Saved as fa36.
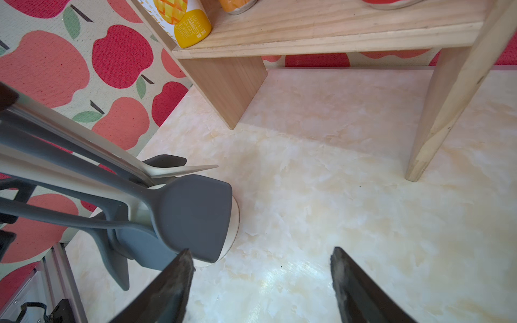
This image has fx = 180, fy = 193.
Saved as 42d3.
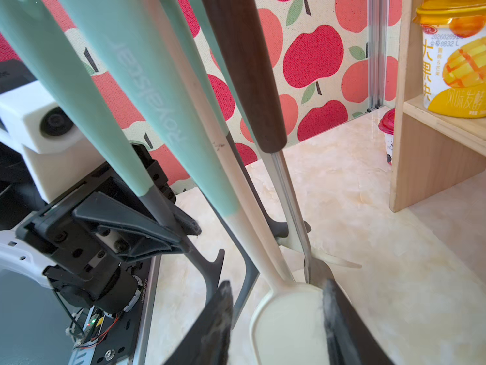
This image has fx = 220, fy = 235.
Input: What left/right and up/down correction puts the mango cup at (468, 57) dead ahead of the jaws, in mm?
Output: You point straight at the mango cup at (468, 57) after moving 172 millimeters to the right and 83 millimeters up.
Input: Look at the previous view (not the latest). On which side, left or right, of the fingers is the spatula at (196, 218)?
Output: With respect to the fingers, the spatula at (196, 218) is located on the left.
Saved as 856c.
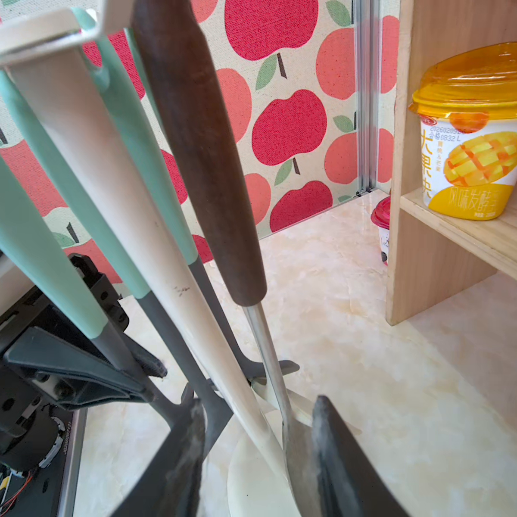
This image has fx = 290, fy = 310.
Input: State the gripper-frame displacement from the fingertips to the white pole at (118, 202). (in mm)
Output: To bring the fingertips to the white pole at (118, 202), the gripper must move 49 millimeters to the left, 57 millimeters up and 34 millimeters forward.
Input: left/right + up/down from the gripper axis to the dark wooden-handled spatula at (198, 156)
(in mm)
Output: For a straight-on approach to the dark wooden-handled spatula at (198, 156), shift the end effector 19 millimeters to the left and 71 millimeters up.
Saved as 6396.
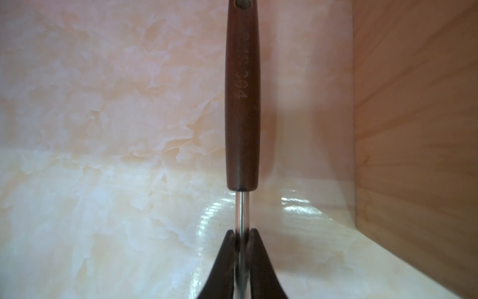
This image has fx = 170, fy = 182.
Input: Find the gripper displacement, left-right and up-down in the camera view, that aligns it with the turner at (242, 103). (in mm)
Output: Depth aside, aligning with the turner at (242, 103) needs a move of 0 millimeters to the right and 67 millimeters up.
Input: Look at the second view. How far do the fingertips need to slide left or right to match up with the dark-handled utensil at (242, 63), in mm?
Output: The side-to-side move that centers the gripper on the dark-handled utensil at (242, 63) is 16 millimeters to the left.
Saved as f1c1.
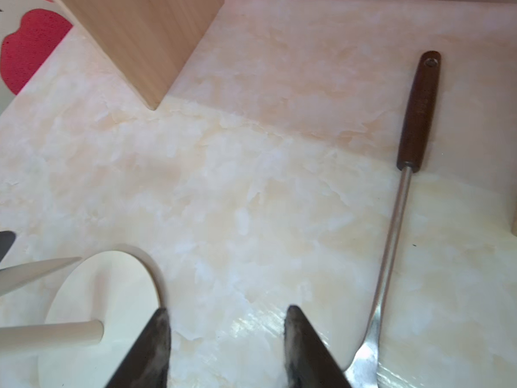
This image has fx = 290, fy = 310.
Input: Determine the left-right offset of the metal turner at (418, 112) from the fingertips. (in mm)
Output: The lateral shift required before the jaws line up with the metal turner at (418, 112) is 167 millimeters to the right.
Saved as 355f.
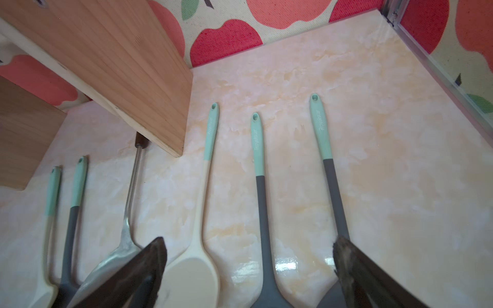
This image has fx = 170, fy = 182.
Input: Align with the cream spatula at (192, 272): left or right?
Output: For alignment with the cream spatula at (192, 272), the direction of travel is left.
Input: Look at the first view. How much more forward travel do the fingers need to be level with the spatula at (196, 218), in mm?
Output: The gripper's remaining advance to be level with the spatula at (196, 218) is 101 millimeters.
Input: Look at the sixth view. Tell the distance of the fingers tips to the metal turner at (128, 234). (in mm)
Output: The metal turner at (128, 234) sits 249 millimeters from the gripper's fingertips.
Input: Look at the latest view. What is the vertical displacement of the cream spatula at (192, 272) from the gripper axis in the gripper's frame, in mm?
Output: In the gripper frame, the vertical correction needed to align with the cream spatula at (192, 272) is 128 millimeters down.
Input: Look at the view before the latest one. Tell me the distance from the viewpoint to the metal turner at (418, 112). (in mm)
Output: The depth of the metal turner at (418, 112) is 252 millimeters.
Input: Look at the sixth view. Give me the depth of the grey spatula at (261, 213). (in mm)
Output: The camera is separated from the grey spatula at (261, 213) by 209 millimeters.
